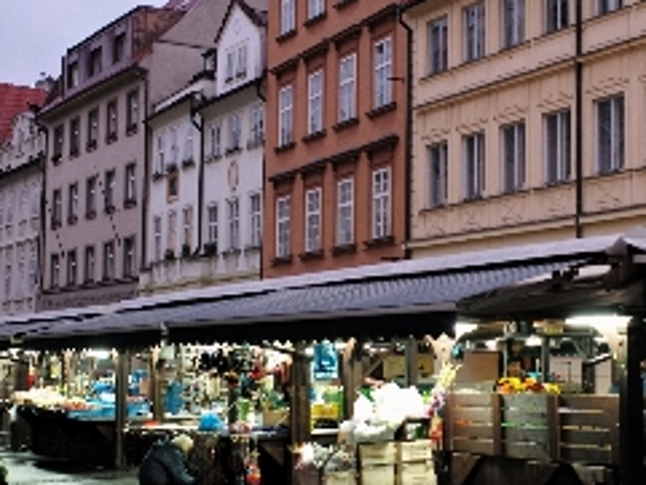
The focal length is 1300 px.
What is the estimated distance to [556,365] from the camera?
25.5 m

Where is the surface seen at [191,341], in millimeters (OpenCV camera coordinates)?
(-1920, 1459, 19290)

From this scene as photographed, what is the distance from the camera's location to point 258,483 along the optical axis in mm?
18156

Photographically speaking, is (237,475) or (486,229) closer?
(237,475)

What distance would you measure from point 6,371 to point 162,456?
20.6 metres

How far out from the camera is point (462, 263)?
54.0ft

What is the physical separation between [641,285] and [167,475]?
813 centimetres

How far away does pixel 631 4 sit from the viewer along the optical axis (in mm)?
26174

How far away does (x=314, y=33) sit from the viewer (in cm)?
3937

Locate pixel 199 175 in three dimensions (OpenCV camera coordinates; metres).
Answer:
(-4.30, -2.34, 46.26)

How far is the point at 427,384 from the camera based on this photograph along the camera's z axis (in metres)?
21.2

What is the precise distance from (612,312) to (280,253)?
29125 millimetres

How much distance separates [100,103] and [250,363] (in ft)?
112

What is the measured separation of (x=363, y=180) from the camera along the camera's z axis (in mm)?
35809

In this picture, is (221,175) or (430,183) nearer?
(430,183)

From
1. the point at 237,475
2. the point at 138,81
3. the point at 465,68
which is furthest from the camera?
the point at 138,81

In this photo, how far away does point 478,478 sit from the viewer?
42.7ft

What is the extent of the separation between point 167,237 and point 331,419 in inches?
1210

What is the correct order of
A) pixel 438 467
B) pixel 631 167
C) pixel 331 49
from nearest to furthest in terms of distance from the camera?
pixel 438 467 < pixel 631 167 < pixel 331 49

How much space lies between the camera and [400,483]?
13.3 metres

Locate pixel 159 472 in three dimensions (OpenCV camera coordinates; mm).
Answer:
(-2160, 3059, 17401)

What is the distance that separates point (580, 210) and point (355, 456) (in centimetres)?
1518

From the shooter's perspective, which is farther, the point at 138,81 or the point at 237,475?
the point at 138,81
